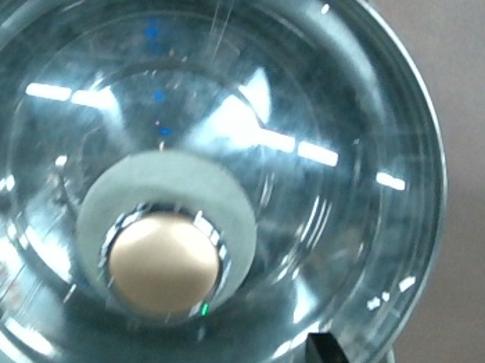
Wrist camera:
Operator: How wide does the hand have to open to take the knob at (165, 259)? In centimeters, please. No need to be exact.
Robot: approx. 4 cm
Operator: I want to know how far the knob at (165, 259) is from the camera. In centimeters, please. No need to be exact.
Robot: approx. 18 cm
